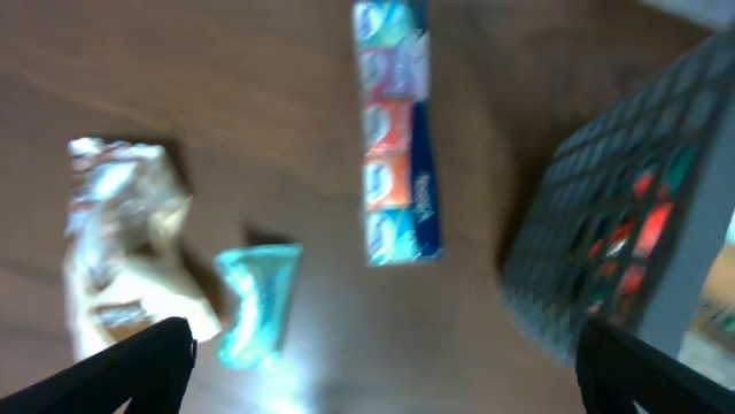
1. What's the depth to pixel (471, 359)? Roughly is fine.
It's 42 cm away.
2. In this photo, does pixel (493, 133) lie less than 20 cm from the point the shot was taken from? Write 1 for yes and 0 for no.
0
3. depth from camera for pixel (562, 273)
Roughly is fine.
Roughly 25 cm.
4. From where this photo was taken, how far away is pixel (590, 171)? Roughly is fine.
About 28 cm.
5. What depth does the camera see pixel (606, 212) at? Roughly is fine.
23 cm from the camera.
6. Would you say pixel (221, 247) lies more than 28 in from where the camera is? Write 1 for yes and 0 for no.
0
